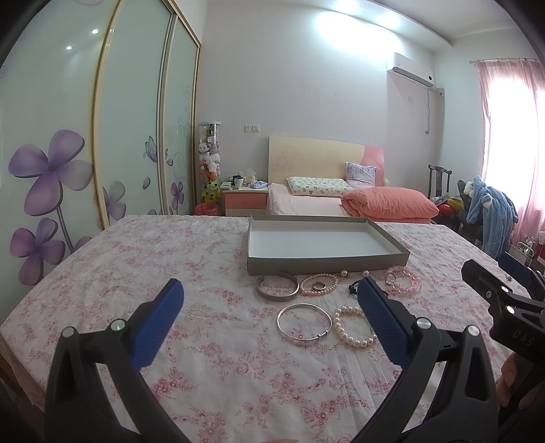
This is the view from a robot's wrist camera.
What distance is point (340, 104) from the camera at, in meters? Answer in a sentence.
From where the picture was taken, point (340, 104) is about 2.173 m away.
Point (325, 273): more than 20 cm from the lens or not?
yes
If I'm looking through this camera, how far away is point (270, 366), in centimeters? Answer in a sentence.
The z-distance from the camera to point (270, 366) is 18.6 cm.
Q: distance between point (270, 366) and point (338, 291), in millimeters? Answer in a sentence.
A string stretched from point (270, 366) to point (338, 291) would measure 171 mm.
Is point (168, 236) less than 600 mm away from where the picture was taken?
yes
